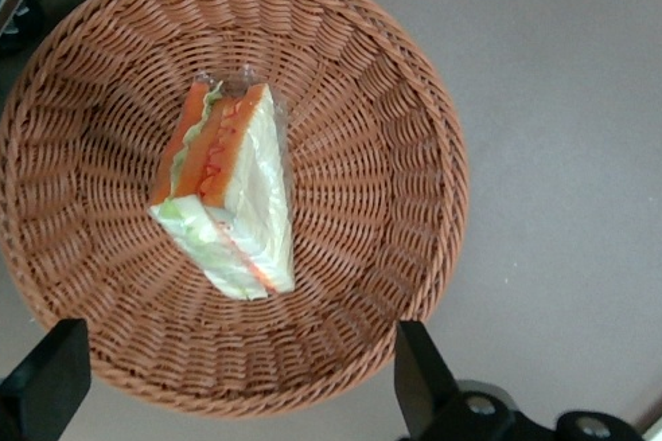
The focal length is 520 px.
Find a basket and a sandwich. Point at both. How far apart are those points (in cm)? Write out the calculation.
Basket: at (361, 101), depth: about 35.0 cm
Sandwich: at (229, 194), depth: about 23.9 cm
Difference in the image plane: about 9.4 cm
Depth difference = 35.0 - 23.9 = 11.1 cm
Straight-line distance = sqrt(difference in the image plane^2 + depth difference^2) = sqrt(9.4^2 + 11.1^2) = 14.5 cm
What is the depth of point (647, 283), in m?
0.39
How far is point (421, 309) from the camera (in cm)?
33.1
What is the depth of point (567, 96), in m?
0.37
